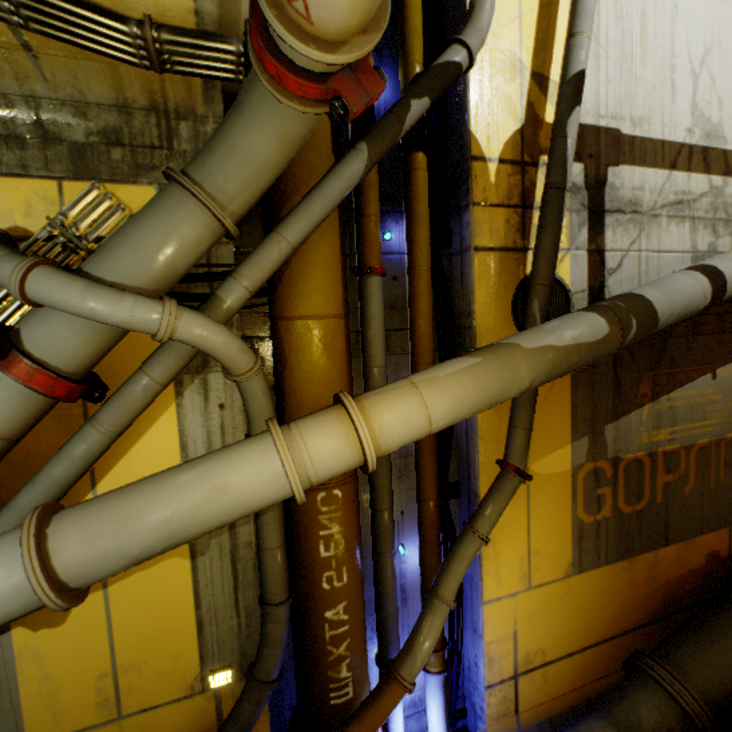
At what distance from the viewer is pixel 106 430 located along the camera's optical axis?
3.29 m

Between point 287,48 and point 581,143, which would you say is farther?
point 581,143

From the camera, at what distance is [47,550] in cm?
253

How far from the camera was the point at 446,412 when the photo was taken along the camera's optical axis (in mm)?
3206

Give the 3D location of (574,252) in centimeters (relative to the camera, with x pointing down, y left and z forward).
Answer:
(-135, -249, 494)

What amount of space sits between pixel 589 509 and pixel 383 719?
3.33 meters

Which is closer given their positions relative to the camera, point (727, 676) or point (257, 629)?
point (257, 629)

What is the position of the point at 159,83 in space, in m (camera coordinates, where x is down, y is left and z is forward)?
(-2.13, 1.54, 3.30)

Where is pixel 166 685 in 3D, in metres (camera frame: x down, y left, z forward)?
(2.84, 1.76, 3.94)

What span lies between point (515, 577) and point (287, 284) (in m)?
4.26

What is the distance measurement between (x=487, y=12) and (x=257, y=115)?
2.75m

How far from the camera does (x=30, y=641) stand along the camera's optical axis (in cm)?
360

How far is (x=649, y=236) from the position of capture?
5.27 m

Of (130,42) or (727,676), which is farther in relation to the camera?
(727,676)

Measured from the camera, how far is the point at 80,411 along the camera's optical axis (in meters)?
3.58

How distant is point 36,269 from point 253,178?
4.78 feet

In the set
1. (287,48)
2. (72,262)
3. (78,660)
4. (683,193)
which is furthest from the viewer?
(683,193)

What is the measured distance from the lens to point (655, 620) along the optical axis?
19.2 feet

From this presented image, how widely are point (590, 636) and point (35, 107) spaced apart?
7.96 m

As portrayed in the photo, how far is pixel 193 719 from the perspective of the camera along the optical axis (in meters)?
4.04

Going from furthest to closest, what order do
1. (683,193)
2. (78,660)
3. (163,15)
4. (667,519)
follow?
(667,519), (683,193), (78,660), (163,15)

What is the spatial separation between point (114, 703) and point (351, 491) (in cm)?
264

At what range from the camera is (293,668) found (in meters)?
4.76
